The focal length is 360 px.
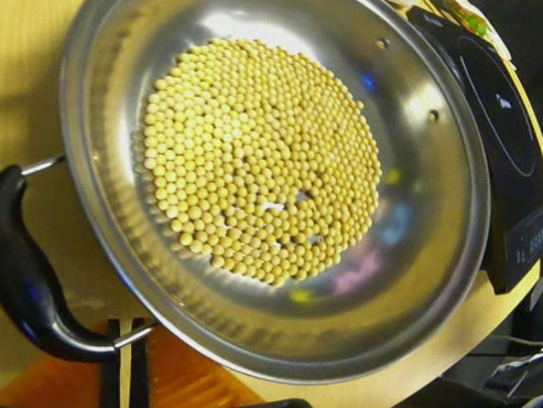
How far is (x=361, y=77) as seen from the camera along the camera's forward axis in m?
0.269

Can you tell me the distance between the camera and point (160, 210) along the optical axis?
0.563 ft

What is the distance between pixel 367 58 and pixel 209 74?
13.8cm

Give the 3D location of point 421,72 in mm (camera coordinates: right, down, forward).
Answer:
(135, -110, 257)

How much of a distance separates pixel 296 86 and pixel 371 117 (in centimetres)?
7.2

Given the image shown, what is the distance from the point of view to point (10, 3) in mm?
161

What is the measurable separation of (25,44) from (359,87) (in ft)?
0.817

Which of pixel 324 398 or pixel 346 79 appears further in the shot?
pixel 346 79

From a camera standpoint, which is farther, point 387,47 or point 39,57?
point 387,47

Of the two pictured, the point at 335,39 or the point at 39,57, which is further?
the point at 335,39

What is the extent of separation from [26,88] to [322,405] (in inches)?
12.09

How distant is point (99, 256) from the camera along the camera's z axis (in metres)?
0.165

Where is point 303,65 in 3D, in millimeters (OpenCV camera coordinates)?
(30, -112, 247)

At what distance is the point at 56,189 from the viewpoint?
0.520ft

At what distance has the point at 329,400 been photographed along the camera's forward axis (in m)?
0.220

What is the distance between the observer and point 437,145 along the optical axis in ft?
0.876

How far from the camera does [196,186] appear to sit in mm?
185

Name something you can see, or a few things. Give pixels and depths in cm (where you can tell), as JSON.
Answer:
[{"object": "pot", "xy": [273, 156], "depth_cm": 21.6}, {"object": "black induction cooktop", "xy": [505, 133]}]
